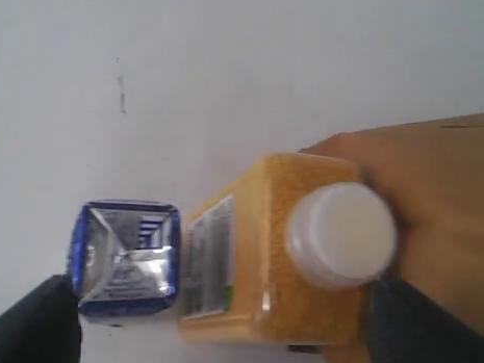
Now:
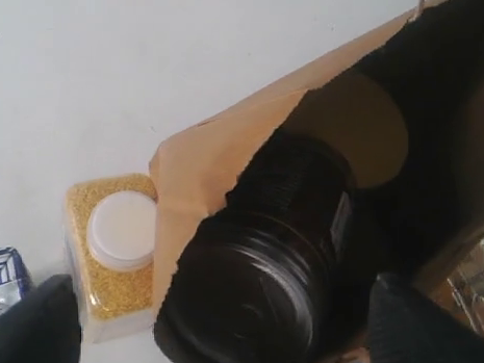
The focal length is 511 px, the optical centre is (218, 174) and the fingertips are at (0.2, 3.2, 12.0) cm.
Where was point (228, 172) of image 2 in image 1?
out of view
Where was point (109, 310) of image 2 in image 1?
[276, 327]
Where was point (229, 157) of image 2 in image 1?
out of view
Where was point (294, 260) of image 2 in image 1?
out of view
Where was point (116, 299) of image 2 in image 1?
[286, 314]
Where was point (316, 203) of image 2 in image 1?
out of view
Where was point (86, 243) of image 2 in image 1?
[281, 235]
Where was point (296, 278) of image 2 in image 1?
out of view
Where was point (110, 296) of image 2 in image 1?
[281, 310]
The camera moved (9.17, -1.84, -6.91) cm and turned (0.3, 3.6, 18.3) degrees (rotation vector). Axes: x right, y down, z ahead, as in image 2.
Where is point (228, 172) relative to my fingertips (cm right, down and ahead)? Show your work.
In image 1: out of view, so can't triangulate
Estimated depth: about 20.4 cm
Right of the camera = (x - centre x) * depth / focal length = (228 - 218) * 20.4 / 511 = 0.4 cm
Down from the camera = (y - centre y) * depth / focal length = (172 - 174) * 20.4 / 511 = -0.1 cm
Offset = (right, down, depth) - fingertips = (0.4, -0.1, 20.4) - (0.2, 3.2, 12.0) = (0.2, -3.3, 8.4) cm
Would closing now pinch that exact spot? no
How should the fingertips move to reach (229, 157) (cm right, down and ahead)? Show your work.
In image 1: out of view, so can't triangulate
Estimated depth: about 21.2 cm
Right of the camera = (x - centre x) * depth / focal length = (229 - 218) * 21.2 / 511 = 0.5 cm
Down from the camera = (y - centre y) * depth / focal length = (157 - 174) * 21.2 / 511 = -0.7 cm
Offset = (right, down, depth) - fingertips = (0.5, -0.7, 21.2) - (0.2, 3.2, 12.0) = (0.3, -3.9, 9.2) cm
Would closing now pinch that exact spot? no
